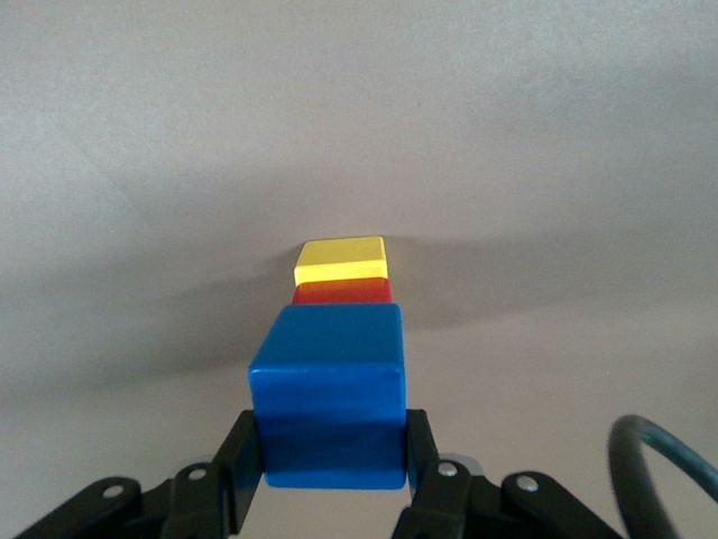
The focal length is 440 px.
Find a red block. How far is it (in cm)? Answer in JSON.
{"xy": [342, 293], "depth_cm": 21.6}
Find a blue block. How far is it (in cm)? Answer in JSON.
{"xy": [328, 387], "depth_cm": 13.5}
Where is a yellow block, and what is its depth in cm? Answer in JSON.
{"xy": [340, 262], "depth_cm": 23.3}
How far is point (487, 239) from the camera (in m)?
0.274
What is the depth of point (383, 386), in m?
0.134
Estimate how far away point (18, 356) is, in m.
0.308
